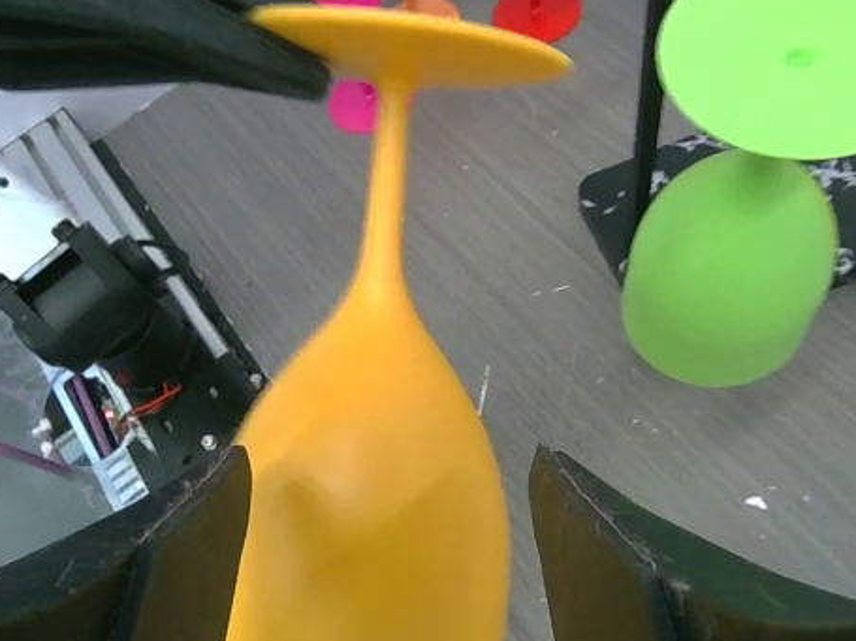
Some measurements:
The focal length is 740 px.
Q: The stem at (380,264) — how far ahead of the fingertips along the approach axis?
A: Looks like 1.8 inches.
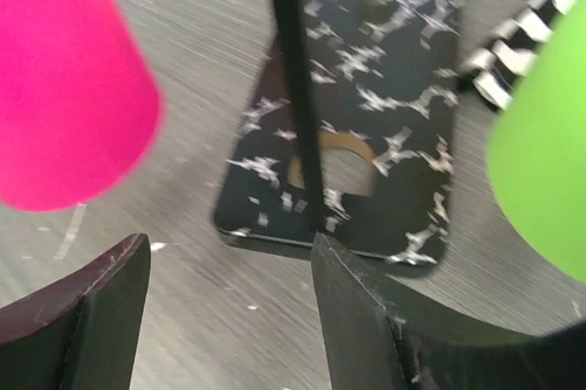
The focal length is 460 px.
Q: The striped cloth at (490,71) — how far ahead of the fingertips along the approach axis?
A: Looks like 6.9 inches.
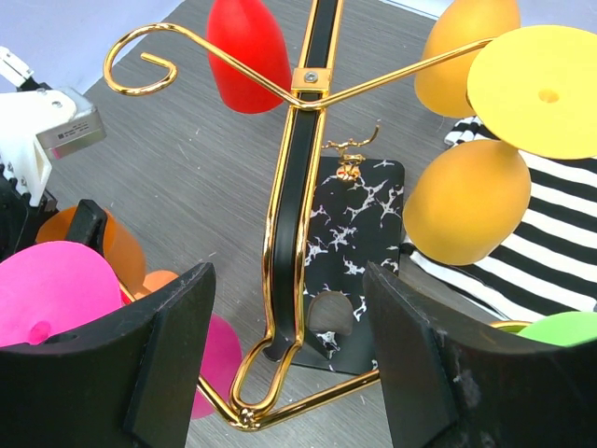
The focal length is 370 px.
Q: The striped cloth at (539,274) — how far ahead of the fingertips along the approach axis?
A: Looks like 5.3 inches.
